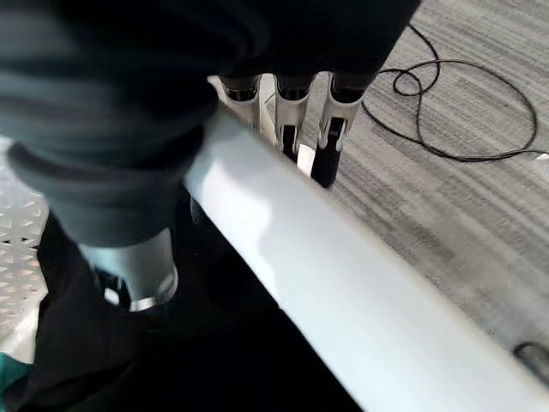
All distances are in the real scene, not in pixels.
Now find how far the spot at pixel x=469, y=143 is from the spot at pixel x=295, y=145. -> ~774 mm
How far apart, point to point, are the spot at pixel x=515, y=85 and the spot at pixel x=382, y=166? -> I get 414 mm.
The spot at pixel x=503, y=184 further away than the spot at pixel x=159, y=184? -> yes
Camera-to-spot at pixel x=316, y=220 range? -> Roughly 68 mm.
